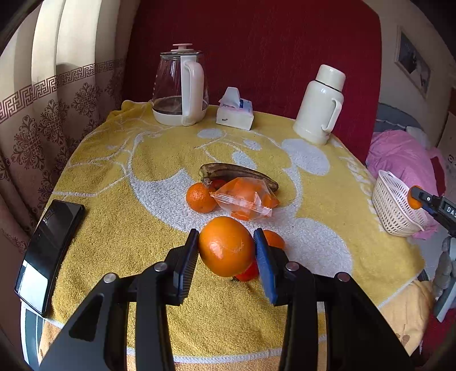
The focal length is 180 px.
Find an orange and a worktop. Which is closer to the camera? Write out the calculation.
Orange: pixel (226, 246), depth ~ 10.1 cm
Worktop: pixel (113, 229), depth ~ 18.1 cm
Compare the depths: 10.1 < 18.1
Answer: orange
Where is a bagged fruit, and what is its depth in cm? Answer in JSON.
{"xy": [245, 198], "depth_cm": 19.2}
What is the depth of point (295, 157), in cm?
36.8
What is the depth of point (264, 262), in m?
0.084
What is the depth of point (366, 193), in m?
0.329
